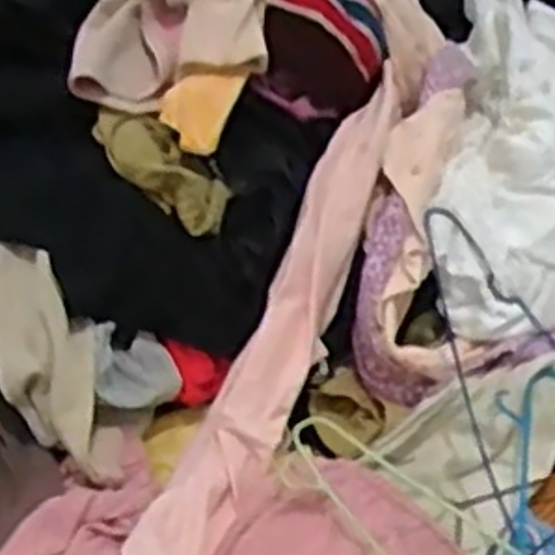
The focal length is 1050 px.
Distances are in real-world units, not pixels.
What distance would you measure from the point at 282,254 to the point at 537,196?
21.4 cm

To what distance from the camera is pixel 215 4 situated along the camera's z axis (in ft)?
2.999

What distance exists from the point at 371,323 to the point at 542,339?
14.2 centimetres

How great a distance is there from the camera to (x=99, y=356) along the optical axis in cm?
79.9

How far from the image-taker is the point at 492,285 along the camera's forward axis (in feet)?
2.859

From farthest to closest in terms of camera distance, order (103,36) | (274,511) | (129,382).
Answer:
(103,36), (129,382), (274,511)

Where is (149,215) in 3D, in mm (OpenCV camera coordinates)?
(-104, -50, 851)

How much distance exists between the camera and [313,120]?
915 mm

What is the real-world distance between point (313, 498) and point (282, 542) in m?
0.040

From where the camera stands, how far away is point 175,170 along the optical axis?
83.8 cm

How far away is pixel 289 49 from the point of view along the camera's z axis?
0.905 m

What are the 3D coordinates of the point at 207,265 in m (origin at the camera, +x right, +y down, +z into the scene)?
(-0.054, -0.009, 0.813)

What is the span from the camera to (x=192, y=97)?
87.8 centimetres

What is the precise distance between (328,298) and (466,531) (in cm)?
21.9

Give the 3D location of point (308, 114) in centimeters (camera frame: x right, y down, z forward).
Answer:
(2.6, -13.9, 91.1)

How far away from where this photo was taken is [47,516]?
708 mm

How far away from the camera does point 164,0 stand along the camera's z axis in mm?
901

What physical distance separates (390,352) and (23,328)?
295 millimetres

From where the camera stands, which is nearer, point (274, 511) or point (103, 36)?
point (274, 511)

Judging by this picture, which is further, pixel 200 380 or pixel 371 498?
pixel 200 380

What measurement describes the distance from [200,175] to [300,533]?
0.999 ft

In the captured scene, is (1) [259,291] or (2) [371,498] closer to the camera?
(2) [371,498]

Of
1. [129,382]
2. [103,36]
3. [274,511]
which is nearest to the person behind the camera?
[274,511]
